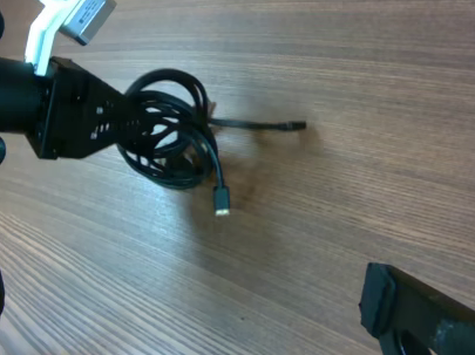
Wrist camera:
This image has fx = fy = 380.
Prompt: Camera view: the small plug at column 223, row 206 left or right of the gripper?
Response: right

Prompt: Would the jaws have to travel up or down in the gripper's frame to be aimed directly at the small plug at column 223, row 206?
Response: down

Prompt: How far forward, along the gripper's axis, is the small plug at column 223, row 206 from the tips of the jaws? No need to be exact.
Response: about 22 centimetres

